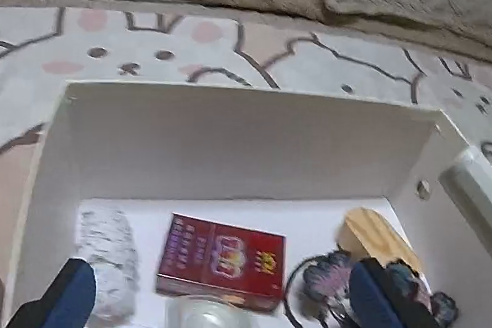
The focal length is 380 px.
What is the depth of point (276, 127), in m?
0.276
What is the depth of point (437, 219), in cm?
29.6
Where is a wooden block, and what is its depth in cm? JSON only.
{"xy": [365, 234], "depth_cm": 28.8}
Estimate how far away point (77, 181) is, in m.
0.264
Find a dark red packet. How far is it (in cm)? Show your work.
Position in the image: (238, 264)
Opposite edges: (163, 252), (282, 276)
Apparent span = sqrt((282 - 163)**2 + (276 - 252)**2) = 121 px
Real span ~ 8.6 cm
Depth = focal length * real span / apparent span = 380 * 8.6 / 121 = 27.0 cm
